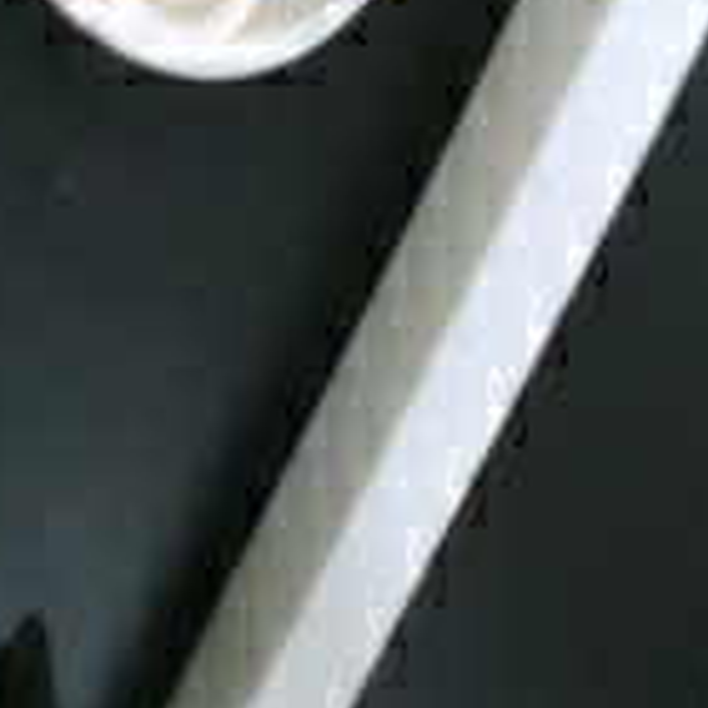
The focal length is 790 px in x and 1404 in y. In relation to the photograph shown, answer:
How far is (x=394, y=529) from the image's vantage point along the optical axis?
17.5cm

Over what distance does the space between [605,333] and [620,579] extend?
49 millimetres

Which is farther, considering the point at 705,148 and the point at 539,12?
the point at 705,148

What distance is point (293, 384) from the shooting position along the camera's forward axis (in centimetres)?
19.6

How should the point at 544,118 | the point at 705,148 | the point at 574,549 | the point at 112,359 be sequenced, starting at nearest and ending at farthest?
the point at 544,118 < the point at 112,359 < the point at 705,148 < the point at 574,549

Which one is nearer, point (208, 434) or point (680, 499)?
point (208, 434)

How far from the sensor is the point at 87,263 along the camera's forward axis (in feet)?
0.575

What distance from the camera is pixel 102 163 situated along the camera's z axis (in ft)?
0.558

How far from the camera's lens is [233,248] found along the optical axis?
183 millimetres

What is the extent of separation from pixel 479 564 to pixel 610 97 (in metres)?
0.092

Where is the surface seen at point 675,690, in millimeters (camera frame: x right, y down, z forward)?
(102, 60, 259)

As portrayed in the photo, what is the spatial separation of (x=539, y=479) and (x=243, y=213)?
96 millimetres

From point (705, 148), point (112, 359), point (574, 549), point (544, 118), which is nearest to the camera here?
point (544, 118)

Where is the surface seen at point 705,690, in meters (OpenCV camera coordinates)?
(0.113, 0.061, 0.263)

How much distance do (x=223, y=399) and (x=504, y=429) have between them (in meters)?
0.076

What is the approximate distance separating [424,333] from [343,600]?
0.038m

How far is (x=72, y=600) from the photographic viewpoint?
196 millimetres

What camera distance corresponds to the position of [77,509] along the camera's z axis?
0.190m

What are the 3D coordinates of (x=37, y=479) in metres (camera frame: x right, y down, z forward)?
(-0.074, 0.016, 0.186)

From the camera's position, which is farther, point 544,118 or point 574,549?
point 574,549

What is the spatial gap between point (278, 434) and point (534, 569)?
0.081 metres

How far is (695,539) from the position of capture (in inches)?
9.62

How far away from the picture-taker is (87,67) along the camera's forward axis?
0.164m
